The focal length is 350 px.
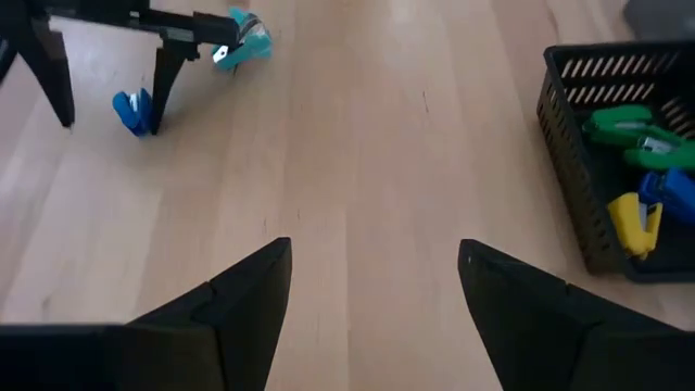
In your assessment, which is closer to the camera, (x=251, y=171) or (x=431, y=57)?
(x=251, y=171)

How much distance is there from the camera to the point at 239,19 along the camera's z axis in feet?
0.999

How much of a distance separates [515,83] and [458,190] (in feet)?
0.374

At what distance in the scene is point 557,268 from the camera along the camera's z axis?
22.4cm

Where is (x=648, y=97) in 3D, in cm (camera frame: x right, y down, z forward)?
(22.4, -7.2, 25.8)

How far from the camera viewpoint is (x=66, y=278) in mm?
246

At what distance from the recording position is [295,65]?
12.47 inches

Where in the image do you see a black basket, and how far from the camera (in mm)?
(575, 163), 211 mm

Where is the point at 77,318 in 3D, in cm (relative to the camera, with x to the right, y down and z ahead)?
(-17.9, 8.3, 23.3)

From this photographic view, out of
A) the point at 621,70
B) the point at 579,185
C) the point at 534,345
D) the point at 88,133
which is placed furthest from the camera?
the point at 88,133

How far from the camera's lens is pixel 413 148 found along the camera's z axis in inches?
10.66

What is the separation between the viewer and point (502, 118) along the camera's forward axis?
0.907 feet

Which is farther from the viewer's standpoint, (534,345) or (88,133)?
(88,133)

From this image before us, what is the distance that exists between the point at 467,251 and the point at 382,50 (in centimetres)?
26.1

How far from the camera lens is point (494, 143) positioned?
26.7cm

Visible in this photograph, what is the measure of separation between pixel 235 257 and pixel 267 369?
16.9 centimetres

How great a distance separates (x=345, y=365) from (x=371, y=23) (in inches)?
11.51

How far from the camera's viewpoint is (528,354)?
73 millimetres

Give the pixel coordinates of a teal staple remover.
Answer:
(244, 43)
